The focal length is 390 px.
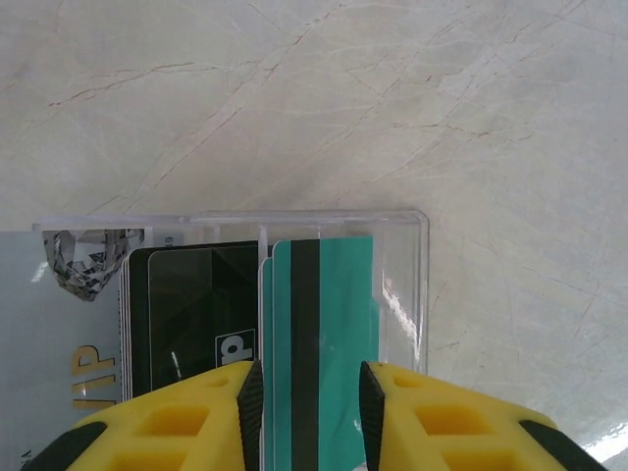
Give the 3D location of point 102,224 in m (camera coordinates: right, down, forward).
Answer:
(-0.096, -0.006, 0.179)

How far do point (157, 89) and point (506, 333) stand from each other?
0.177 metres

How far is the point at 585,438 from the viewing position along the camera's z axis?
143mm

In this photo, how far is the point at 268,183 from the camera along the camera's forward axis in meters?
0.162

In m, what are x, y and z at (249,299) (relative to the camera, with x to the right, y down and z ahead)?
(-0.019, 0.020, 0.124)

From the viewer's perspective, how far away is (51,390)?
4.38 inches

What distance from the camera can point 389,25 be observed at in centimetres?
14.9

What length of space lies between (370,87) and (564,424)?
149 mm

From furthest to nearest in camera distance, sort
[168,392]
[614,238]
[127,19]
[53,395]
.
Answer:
[127,19] > [614,238] > [53,395] > [168,392]

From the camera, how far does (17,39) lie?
0.183 metres

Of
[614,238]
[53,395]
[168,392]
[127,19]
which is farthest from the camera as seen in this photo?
[127,19]

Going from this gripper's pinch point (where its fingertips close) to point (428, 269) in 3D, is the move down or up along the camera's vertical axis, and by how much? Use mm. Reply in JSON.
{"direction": "up", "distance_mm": 22}

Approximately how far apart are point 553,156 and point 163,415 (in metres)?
0.150

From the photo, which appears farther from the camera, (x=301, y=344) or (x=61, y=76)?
(x=61, y=76)

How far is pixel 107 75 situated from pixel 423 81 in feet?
0.459

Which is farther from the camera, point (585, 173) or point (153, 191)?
point (153, 191)

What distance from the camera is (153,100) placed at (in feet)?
0.560

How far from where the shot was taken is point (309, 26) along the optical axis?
0.510 feet

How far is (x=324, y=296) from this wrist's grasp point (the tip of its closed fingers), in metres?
0.035

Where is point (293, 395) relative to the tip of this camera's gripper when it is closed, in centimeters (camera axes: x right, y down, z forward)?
(-0.5, 1.3, 2.3)

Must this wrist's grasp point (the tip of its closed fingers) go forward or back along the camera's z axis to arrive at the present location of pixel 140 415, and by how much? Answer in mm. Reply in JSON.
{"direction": "back", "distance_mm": 28}

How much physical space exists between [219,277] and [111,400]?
54 mm

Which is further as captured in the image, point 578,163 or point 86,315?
point 578,163

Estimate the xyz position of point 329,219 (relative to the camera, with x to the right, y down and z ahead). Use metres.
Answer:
(0.008, -0.007, 0.157)

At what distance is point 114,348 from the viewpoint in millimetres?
122

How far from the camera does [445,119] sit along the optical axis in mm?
147
